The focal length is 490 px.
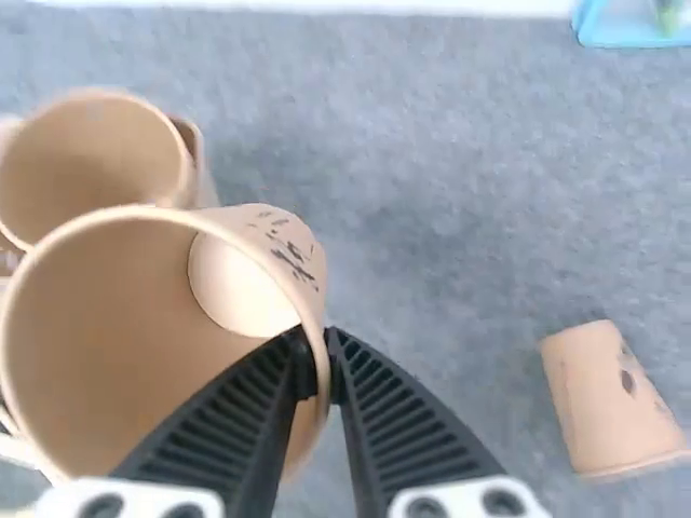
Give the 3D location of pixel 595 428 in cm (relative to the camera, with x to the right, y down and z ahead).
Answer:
(14.7, 10.4, 30.0)

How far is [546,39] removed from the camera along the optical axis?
47.6cm

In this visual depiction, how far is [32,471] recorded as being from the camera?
0.319 metres

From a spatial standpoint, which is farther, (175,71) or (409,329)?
(175,71)

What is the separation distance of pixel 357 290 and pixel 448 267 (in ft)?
0.247

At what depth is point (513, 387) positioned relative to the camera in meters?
0.357

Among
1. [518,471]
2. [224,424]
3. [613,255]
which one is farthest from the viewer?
[613,255]

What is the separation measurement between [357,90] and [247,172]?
127mm

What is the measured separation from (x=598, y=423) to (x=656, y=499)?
96 mm

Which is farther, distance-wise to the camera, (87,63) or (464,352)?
(87,63)

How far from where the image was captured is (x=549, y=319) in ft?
1.237

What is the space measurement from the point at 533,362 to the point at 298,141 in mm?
260

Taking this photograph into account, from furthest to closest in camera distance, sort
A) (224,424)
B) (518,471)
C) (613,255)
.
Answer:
(613,255)
(518,471)
(224,424)

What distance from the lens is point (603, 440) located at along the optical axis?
296 mm

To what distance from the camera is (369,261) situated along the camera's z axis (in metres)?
0.384

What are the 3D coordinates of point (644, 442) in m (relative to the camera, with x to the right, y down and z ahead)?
(0.168, 0.107, 0.285)

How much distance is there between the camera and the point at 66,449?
13.3 centimetres

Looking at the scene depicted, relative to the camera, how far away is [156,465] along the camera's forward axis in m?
0.081

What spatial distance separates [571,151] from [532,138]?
36 mm

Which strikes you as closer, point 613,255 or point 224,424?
point 224,424

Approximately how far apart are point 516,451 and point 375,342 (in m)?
0.123

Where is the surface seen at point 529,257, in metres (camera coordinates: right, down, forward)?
(0.141, -0.002, 0.394)

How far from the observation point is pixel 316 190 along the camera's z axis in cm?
40.4
